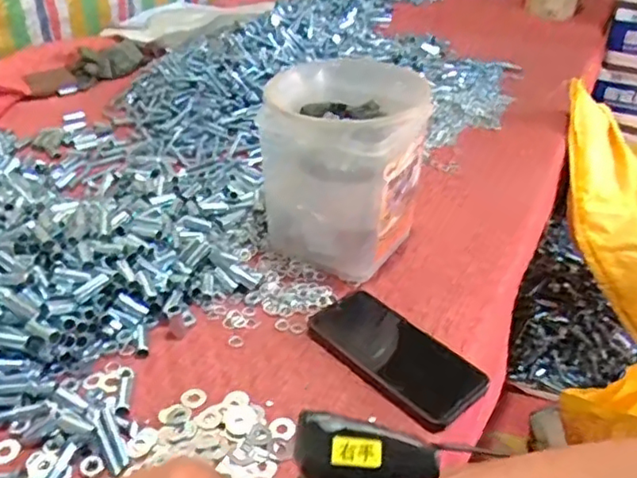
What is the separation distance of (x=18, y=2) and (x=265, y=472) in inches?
38.99

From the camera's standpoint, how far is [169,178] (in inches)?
31.34

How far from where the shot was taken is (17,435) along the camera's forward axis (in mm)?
499

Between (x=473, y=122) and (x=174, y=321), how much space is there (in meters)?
0.59

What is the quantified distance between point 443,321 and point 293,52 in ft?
2.11

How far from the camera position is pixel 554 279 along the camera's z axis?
1.20 metres

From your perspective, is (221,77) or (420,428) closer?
(420,428)

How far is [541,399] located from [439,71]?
0.62 m

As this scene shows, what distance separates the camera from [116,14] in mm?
1302

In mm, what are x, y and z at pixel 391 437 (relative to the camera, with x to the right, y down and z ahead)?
(36, 99, 303)

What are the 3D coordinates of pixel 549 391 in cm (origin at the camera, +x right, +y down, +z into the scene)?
(41.1, 27.0, 108.3)

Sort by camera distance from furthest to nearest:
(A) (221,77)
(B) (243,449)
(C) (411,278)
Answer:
(A) (221,77)
(C) (411,278)
(B) (243,449)

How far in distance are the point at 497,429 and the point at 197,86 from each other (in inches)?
30.56

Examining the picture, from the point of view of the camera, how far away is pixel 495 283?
661mm

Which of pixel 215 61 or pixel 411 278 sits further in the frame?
pixel 215 61

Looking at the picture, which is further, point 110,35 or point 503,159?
point 110,35

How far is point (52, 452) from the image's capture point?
479 millimetres

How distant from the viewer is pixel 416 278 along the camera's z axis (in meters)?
0.66

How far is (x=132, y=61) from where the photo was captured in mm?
1184

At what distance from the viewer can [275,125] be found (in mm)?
599

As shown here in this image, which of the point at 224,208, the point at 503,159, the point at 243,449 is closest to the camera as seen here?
the point at 243,449

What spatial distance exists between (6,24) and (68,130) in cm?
29.6

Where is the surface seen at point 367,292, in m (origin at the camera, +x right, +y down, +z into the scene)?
(0.052, 0.056, 0.642)
